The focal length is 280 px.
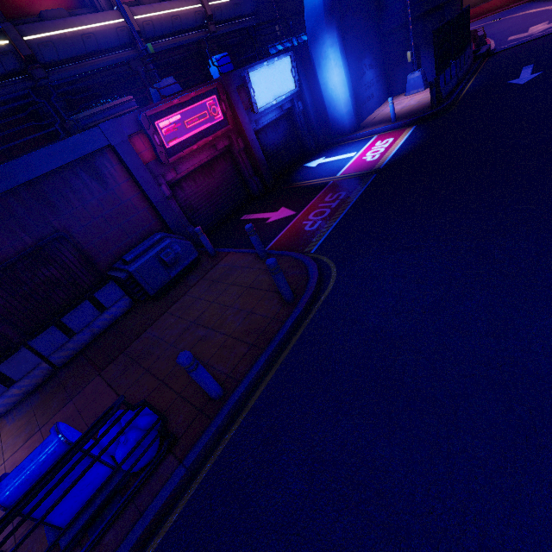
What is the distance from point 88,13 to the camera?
12523 millimetres

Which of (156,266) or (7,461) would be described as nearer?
(7,461)

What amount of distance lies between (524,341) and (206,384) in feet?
14.7

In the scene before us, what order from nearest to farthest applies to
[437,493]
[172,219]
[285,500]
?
[437,493] < [285,500] < [172,219]

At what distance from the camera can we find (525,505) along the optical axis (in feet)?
8.25

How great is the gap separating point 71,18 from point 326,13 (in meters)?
10.9

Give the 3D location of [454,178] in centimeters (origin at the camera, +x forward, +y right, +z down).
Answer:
(745, 483, -262)

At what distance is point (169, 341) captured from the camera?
21.1ft

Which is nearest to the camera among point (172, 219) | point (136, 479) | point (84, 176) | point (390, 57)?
point (136, 479)

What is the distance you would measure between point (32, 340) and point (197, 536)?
670 cm

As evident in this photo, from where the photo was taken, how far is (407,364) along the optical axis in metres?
3.98

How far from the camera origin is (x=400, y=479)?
301 cm

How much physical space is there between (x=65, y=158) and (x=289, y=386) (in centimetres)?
831

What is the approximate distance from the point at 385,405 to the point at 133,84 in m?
18.1

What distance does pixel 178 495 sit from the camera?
3783 mm

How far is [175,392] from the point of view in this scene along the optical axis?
509cm

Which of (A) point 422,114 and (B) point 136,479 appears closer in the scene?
(B) point 136,479

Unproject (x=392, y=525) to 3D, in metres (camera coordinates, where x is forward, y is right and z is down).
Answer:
(2.76, 1.16, 2.49)

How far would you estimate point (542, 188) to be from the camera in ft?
18.9

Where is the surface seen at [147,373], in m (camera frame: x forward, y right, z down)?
(5.86, -2.74, 2.06)

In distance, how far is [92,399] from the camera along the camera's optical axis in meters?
5.88

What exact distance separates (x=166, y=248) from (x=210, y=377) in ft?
16.9

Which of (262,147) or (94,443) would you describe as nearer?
(94,443)
